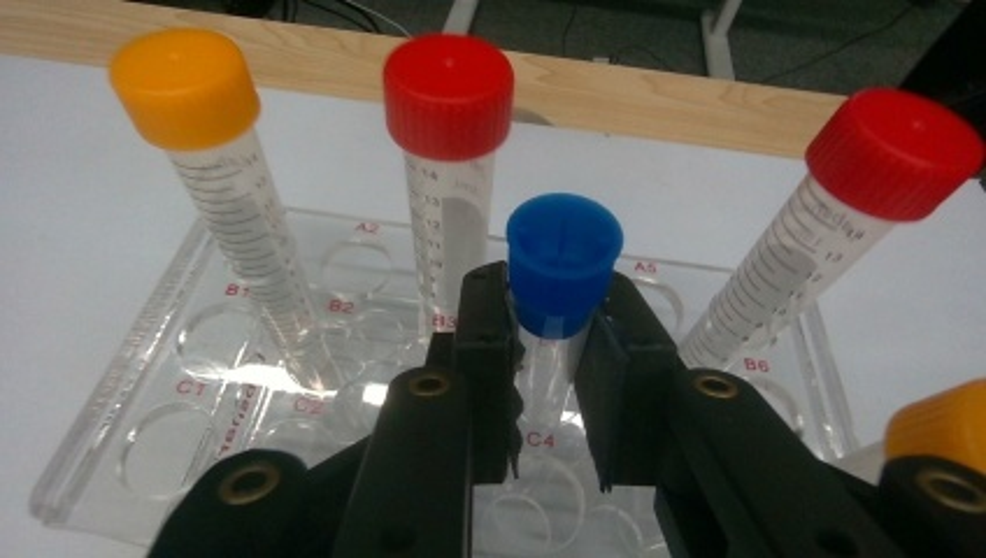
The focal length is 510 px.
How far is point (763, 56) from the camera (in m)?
1.479
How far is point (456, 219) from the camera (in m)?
0.099
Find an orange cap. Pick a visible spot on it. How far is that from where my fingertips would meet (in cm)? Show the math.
Where the fingertips would meet: pixel (532, 307), depth ≈ 11.2 cm
Orange cap: pixel (180, 75), depth ≈ 8.2 cm
Ahead = object depth - fingertip depth = 8.2 - 11.2 = -3.0 cm
Right of the fingertips ≈ -6.0 cm
Down from the fingertips ≈ -4.0 cm
Total distance = √(ahead² + right² + down²) = √((-3.0)² + (-6.0)² + (-4.0)²) = 7.8 cm
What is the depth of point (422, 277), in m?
0.109
